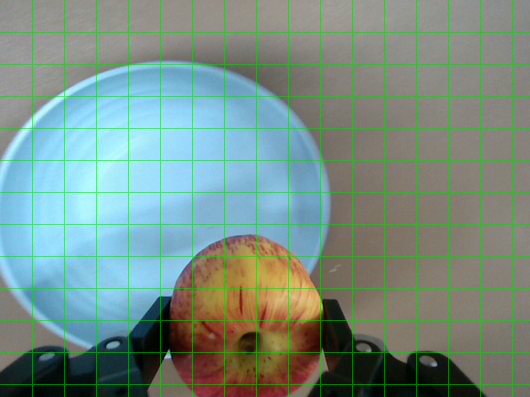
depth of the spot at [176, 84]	184 millimeters
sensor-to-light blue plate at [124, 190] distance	205 millimeters
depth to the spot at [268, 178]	230 millimeters
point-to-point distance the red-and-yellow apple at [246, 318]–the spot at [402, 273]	242 millimeters
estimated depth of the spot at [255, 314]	122 millimeters
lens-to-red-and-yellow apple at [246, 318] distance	122 millimeters
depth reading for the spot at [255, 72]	209 millimeters
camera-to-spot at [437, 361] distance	101 millimeters
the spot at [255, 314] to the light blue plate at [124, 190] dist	131 millimeters
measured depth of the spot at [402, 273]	316 millimeters
